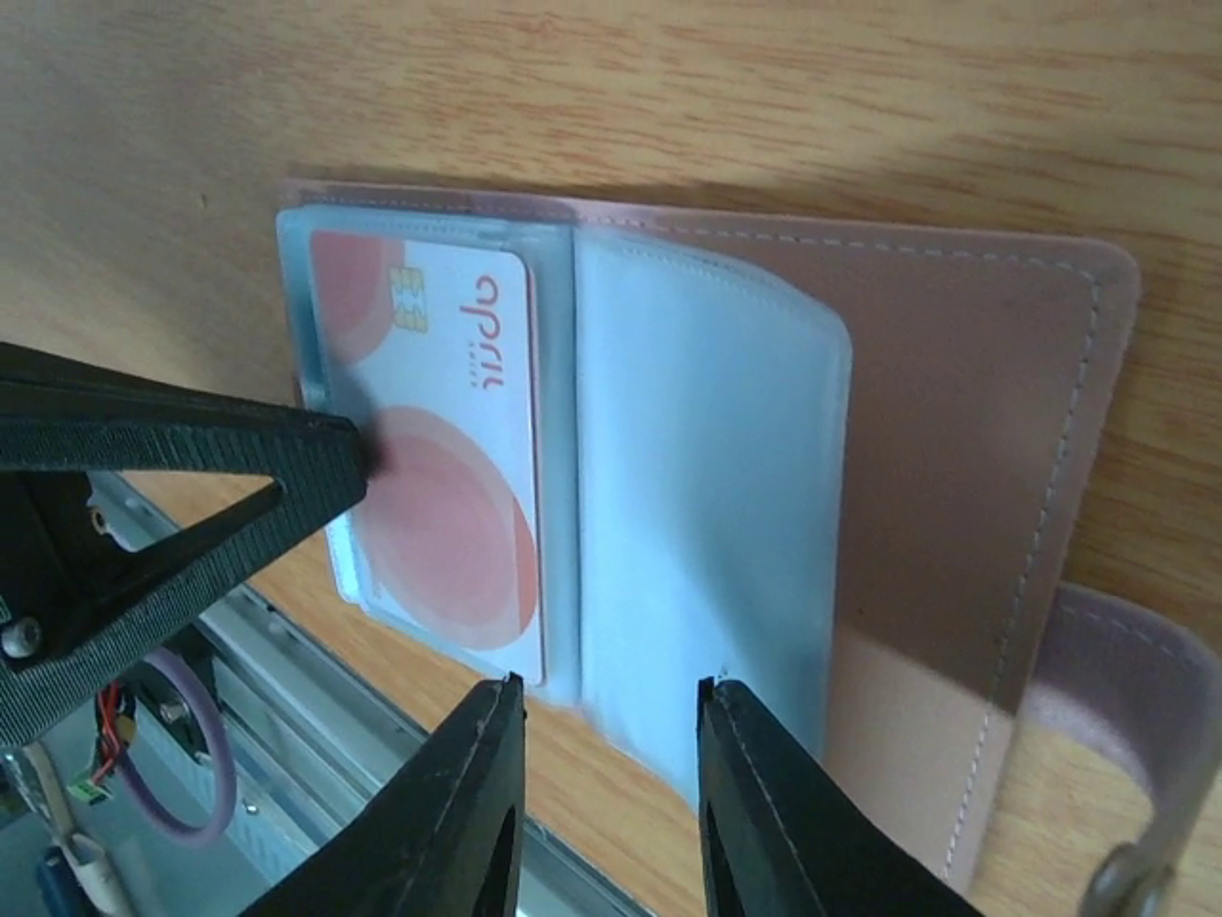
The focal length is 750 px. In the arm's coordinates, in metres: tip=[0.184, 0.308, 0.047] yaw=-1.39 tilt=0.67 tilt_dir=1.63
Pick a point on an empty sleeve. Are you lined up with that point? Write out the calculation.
Empty sleeve: pixel (707, 478)
Going straight down, the gripper lands at: (715, 627)
Gap right in the picture ≈ -0.003 m
Gap up in the picture ≈ 0.023 m
Picture right, in the arm's axes = (cos(yaw), sin(yaw)) = (cos(-1.39), sin(-1.39)) = (0.180, -0.984)
Picture up, in the arm's axes = (-sin(yaw), cos(yaw)) = (0.984, 0.180)
Move = gap right × picture right + gap up × picture up = -0.003 × (0.180, -0.984) + 0.023 × (0.984, 0.180) = (0.022, 0.007) m
Goal = tip + move = (0.184, 0.308) + (0.022, 0.007) = (0.206, 0.315) m
Distance to move = √(0.022² + 0.007²) = 0.023 m
Lined up (within 0.02 m)? 0.023 ≥ 0.02, so no
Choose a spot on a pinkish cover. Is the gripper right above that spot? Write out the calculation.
Pinkish cover: pixel (974, 440)
Going straight down, the gripper lands at: (715, 627)
Gap right in the picture ≈ 0.028 m
Gap up in the picture ≈ 0.032 m
Picture right, in the arm's axes = (cos(yaw), sin(yaw)) = (cos(-1.39), sin(-1.39)) = (0.180, -0.984)
Picture up, in the arm's axes = (-sin(yaw), cos(yaw)) = (0.984, 0.180)
Move = gap right × picture right + gap up × picture up = 0.028 × (0.180, -0.984) + 0.032 × (0.984, 0.180) = (0.037, -0.022) m
Goal = tip + move = (0.184, 0.308) + (0.037, -0.022) = (0.221, 0.286) m
Distance to move = √(0.037² + (-0.022)²) = 0.043 m
Lined up (within 0.02 m)? 0.043 ≥ 0.02, so no
